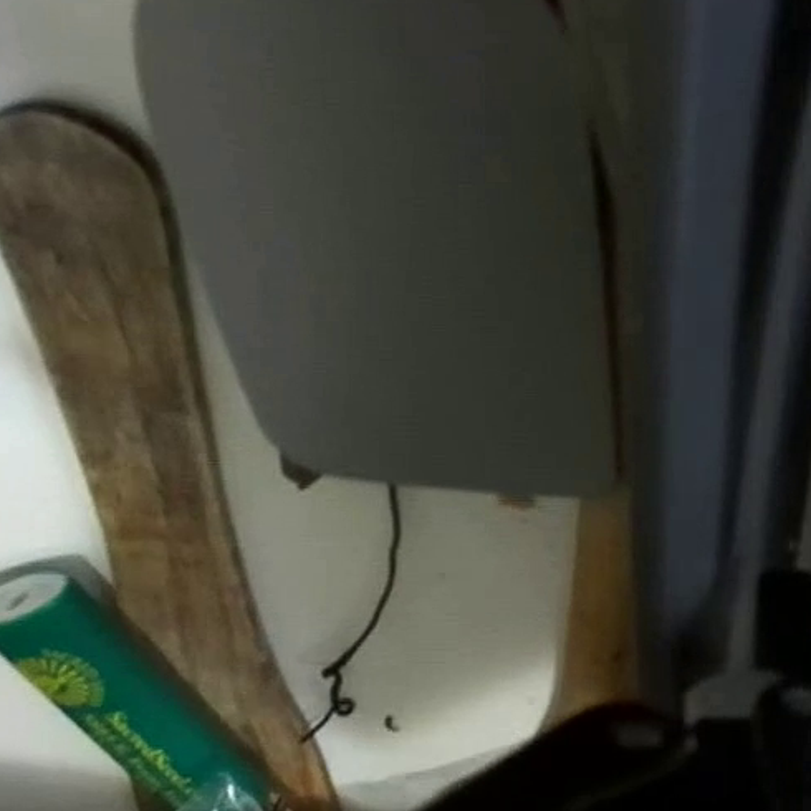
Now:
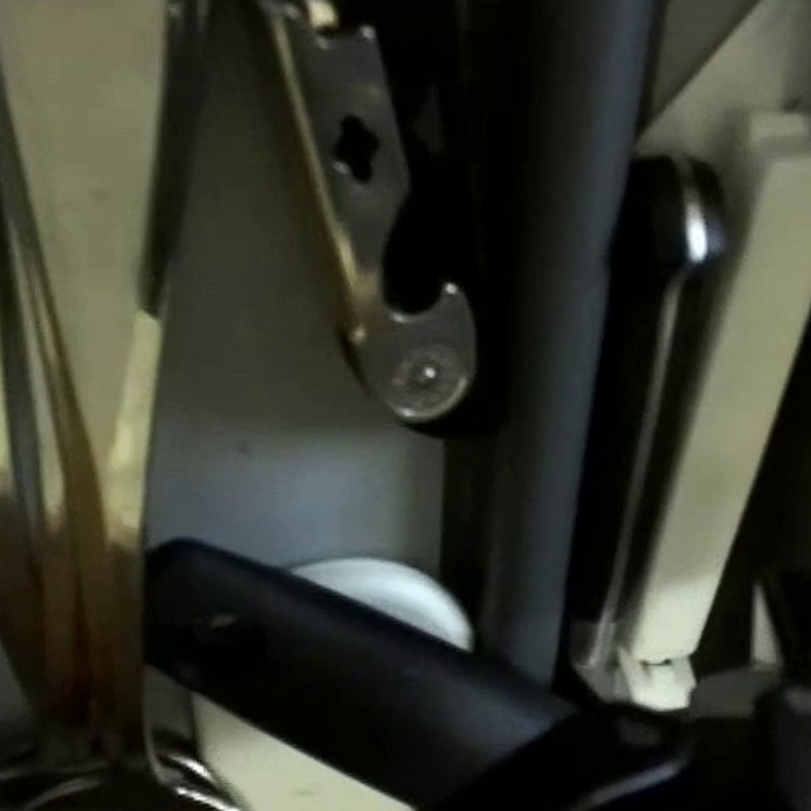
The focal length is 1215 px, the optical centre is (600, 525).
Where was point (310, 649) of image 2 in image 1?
out of view
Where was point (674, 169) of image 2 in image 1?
out of view
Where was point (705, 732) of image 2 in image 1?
on the gripper
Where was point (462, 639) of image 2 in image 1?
out of view
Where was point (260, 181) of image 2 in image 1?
out of view
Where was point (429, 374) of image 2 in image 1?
out of view
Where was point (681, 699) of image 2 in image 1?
out of view
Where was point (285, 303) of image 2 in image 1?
out of view
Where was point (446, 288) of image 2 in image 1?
out of view
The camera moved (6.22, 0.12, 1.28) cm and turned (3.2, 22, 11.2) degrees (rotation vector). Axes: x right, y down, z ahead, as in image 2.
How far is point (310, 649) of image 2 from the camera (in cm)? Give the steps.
Match in image 1: out of view, so can't triangulate
Depth by eye ≈ 18.1 cm
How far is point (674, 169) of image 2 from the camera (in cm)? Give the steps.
Match in image 1: out of view, so can't triangulate
Depth by eye ≈ 16.1 cm
